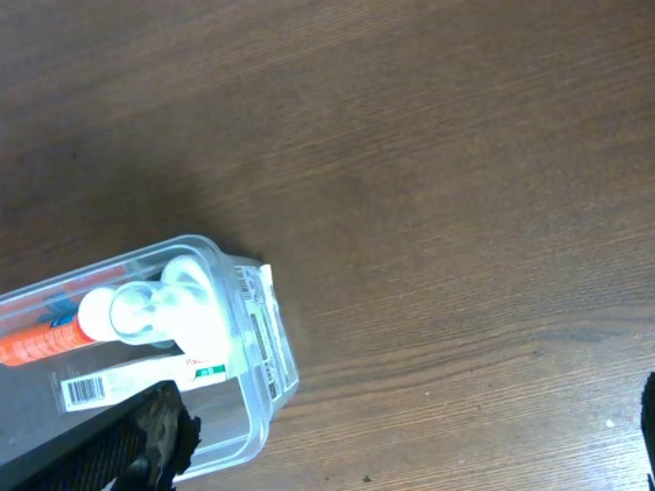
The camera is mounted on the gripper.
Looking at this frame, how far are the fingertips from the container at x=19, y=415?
43.4 centimetres.

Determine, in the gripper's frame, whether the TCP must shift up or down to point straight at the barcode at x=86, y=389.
Down.

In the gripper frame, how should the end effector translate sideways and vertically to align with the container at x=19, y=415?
31.9 centimetres to the left, then 21.4 centimetres down.

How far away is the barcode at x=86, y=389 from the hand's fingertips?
30.7 centimetres.

